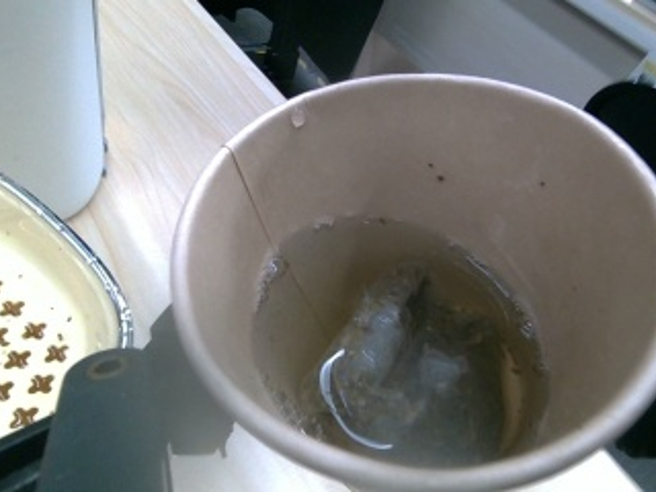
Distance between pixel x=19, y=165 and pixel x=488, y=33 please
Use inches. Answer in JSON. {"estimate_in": 57.9}
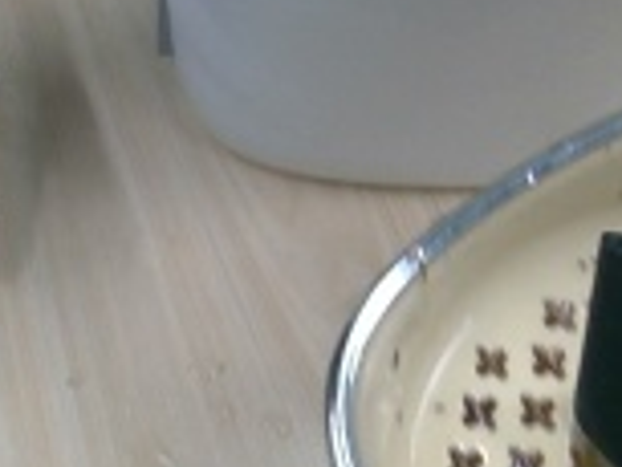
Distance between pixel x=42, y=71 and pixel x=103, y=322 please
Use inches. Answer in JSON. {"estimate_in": 4.7}
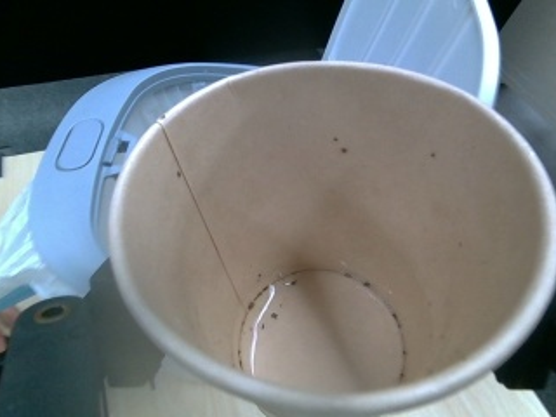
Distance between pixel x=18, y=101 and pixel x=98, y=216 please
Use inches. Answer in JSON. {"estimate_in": 63.7}
